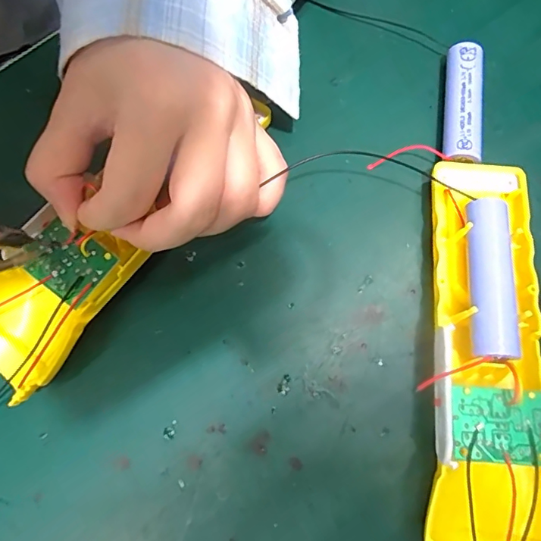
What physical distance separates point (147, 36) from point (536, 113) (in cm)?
19.9

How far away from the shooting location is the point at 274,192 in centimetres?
19.6

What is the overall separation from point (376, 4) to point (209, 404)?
9.05 inches

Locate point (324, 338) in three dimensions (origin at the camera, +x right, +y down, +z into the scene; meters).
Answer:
(0.025, 0.029, 0.213)

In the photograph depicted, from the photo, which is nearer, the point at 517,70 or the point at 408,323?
the point at 408,323

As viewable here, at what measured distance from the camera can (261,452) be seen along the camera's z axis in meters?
0.205

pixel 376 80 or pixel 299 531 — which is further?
pixel 376 80

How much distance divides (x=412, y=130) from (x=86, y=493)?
220 millimetres

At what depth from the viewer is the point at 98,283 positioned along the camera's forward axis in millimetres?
199

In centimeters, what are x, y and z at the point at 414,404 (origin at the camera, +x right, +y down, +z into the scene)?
(6.2, 5.6, 20.5)

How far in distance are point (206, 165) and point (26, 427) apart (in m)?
0.136

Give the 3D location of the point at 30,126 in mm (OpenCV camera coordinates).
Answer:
(-144, -88, 288)

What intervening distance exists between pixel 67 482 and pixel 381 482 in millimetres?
127

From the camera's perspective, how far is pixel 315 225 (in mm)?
225

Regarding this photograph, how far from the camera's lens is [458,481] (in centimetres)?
17.6

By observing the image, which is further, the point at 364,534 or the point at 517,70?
the point at 517,70

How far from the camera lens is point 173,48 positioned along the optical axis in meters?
0.165

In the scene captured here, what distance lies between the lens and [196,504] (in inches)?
8.01

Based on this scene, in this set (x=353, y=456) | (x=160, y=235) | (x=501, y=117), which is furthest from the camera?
(x=501, y=117)

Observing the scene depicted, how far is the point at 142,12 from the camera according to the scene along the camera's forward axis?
0.544 feet

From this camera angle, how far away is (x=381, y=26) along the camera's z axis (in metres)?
0.247

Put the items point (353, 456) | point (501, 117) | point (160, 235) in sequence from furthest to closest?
point (501, 117)
point (353, 456)
point (160, 235)
